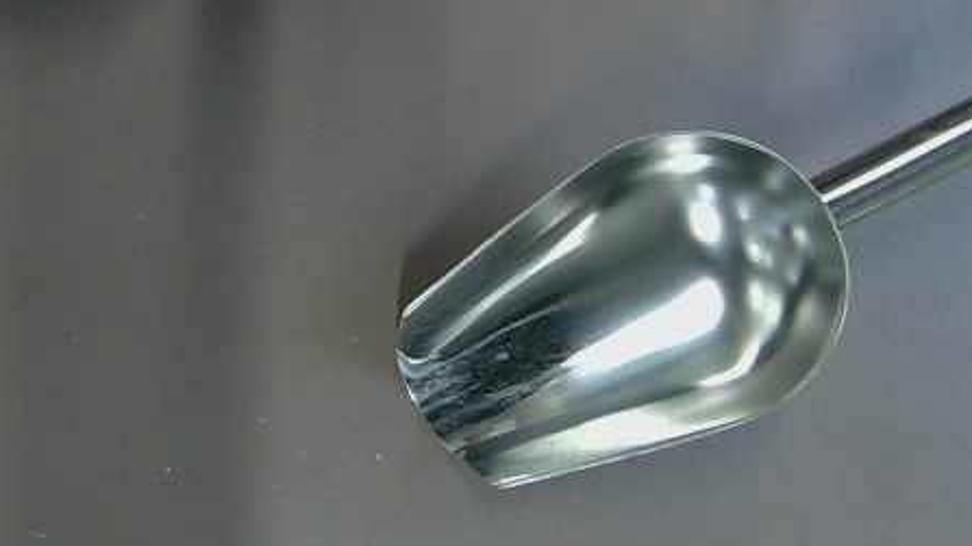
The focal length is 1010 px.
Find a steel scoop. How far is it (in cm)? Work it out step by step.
Position in the image: (659, 301)
Edge pixels: (713, 134), (788, 395)
Span in pixels = √((788 − 713)² + (395 − 134)²) = 272 px
Real span ≈ 8.7 cm
Distance = focal length × real span ÷ span in pixels = 1010 × 8.7 ÷ 272 = 32.3 cm
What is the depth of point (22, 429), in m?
0.36
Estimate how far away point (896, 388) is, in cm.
36.1
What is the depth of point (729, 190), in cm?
32.5
